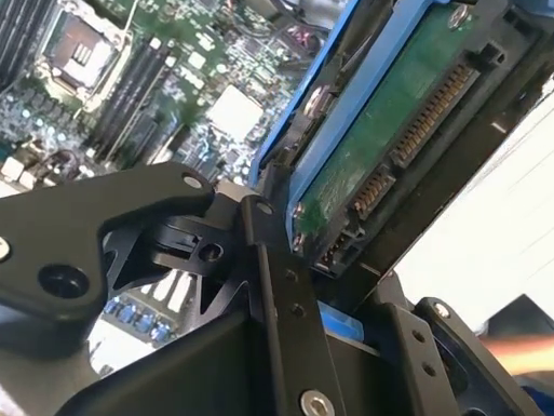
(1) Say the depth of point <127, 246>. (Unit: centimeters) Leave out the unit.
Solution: 9.6
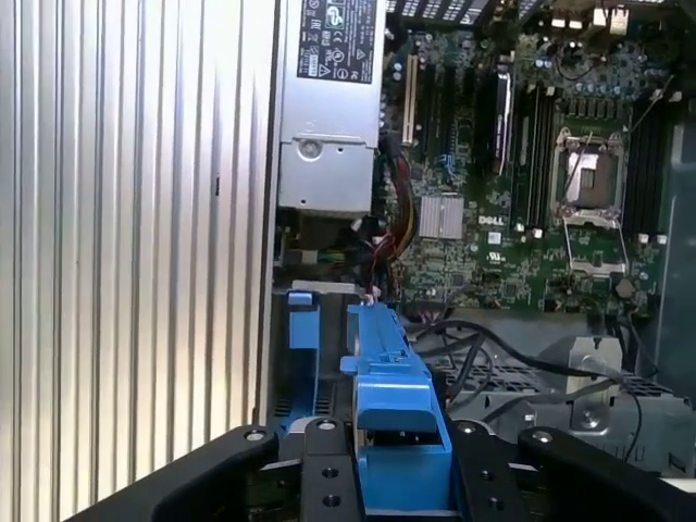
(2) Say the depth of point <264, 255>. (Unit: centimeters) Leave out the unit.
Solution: 29.2
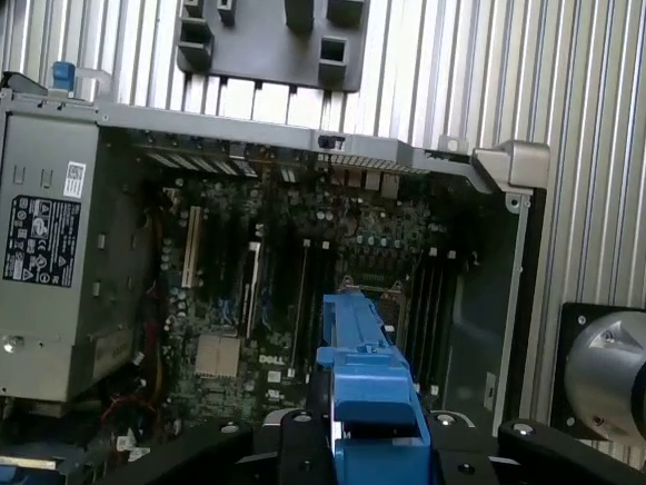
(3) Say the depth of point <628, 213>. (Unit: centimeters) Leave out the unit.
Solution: 52.1
